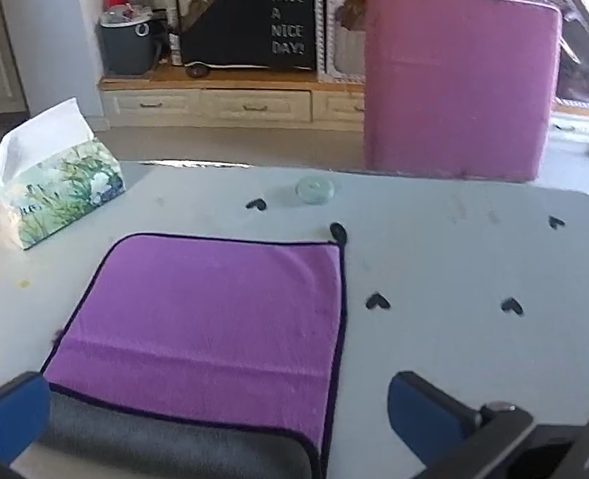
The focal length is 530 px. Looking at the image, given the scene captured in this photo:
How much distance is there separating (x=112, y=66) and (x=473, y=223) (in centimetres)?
209.9

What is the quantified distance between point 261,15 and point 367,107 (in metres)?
0.61

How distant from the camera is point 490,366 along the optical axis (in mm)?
499

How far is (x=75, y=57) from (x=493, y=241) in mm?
2146

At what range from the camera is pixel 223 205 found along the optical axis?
2.290 ft

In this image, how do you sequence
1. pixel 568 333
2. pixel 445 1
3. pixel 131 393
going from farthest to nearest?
1. pixel 445 1
2. pixel 568 333
3. pixel 131 393

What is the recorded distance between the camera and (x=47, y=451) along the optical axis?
1.359 feet

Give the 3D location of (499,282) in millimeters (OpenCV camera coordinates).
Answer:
(244, 50, 588)

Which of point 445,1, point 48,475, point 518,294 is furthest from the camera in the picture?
point 445,1

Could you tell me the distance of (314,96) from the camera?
2.21 m

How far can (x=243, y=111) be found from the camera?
2.29m

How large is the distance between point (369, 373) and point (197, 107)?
1998 mm

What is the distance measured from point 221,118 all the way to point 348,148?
595 mm

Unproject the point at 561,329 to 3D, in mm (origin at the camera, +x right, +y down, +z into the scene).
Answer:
(304, 98, 532)

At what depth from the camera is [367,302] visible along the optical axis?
56.6 cm

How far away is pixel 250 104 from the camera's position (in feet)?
7.42

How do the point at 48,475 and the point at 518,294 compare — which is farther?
the point at 518,294

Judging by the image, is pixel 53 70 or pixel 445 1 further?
pixel 53 70

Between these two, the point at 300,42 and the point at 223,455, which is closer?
the point at 223,455

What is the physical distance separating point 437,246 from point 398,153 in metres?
1.42

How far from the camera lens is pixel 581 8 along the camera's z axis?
1790 mm

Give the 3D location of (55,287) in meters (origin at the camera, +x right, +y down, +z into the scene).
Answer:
(-0.283, 0.058, 0.577)

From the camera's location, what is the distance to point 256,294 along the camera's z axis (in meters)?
0.57
